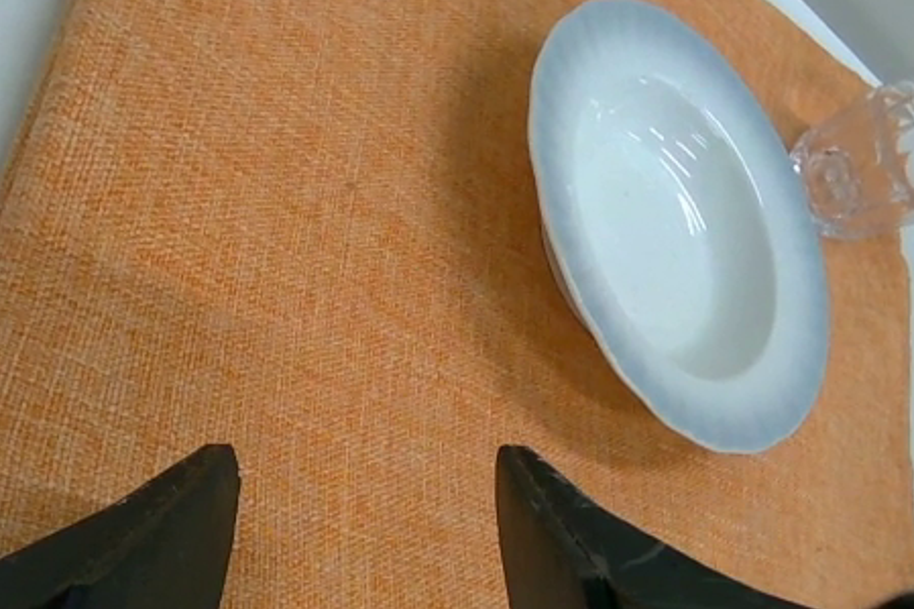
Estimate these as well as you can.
How far should the hand move laterally to line up with the plate at x=678, y=253 in inches? Round it. Leave out the unit. Use signs: + is right.
+5
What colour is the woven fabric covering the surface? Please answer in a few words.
Orange.
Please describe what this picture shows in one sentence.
A white dish with a pale blue-grey rim rests on an orange woven cloth beside a clear glass, with the two dark fingers of a gripper visible at the bottom edge.
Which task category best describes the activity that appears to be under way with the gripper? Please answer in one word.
Manipulation.
